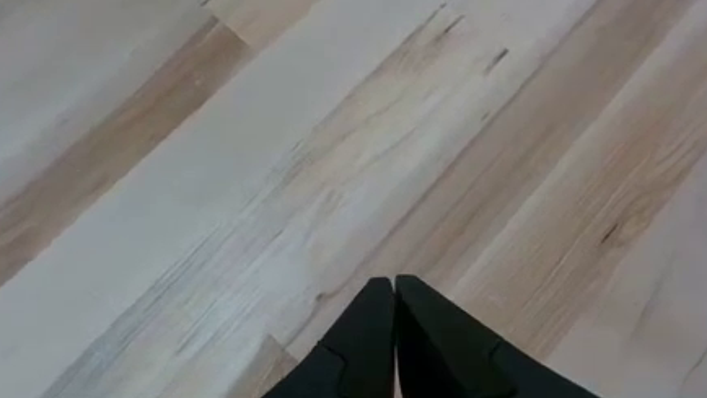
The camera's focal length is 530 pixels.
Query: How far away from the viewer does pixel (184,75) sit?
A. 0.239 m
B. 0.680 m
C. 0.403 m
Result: A
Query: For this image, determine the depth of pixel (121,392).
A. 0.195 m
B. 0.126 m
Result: A
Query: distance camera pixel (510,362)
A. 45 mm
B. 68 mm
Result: B
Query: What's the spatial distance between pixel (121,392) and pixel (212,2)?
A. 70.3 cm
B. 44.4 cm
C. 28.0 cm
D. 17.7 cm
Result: D
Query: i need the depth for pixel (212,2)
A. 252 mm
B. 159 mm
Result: A
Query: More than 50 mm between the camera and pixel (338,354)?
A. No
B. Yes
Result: B
